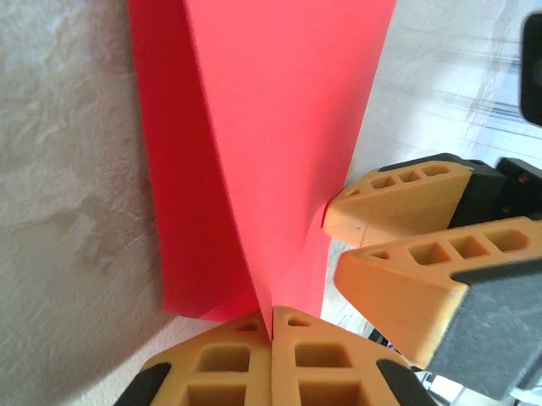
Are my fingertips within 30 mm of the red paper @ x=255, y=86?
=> no
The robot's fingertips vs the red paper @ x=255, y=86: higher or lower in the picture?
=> lower
